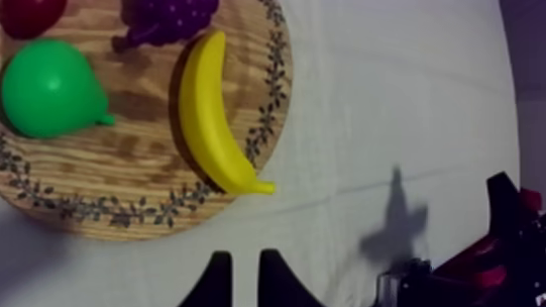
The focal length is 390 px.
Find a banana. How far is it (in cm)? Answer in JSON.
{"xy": [208, 120], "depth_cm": 32.1}
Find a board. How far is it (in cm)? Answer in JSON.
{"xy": [103, 196], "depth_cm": 30.7}
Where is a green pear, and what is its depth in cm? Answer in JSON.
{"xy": [47, 89], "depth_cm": 23.8}
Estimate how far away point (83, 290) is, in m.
0.297
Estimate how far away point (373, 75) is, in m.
0.500
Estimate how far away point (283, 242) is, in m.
0.407
